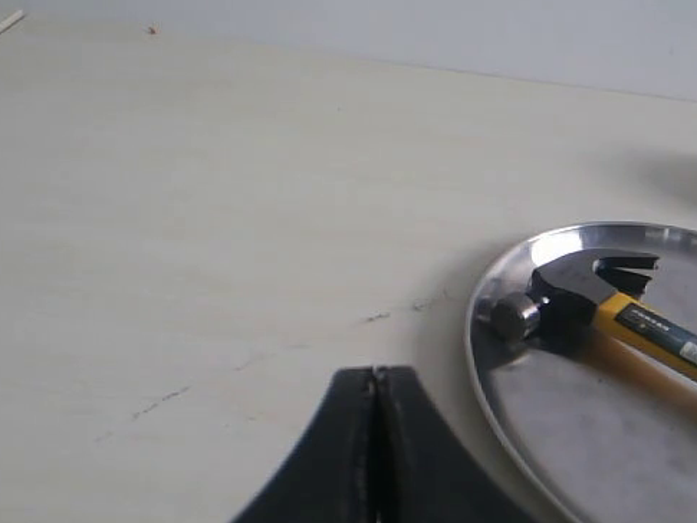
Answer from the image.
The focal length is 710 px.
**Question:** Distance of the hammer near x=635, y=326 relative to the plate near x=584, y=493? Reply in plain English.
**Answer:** About 8.4 cm apart.

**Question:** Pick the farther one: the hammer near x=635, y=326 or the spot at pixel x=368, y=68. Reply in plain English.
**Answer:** the spot at pixel x=368, y=68

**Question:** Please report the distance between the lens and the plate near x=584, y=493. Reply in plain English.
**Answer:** Around 28.9 cm.

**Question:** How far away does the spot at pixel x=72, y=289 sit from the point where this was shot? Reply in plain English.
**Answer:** The depth is 36.0 cm.

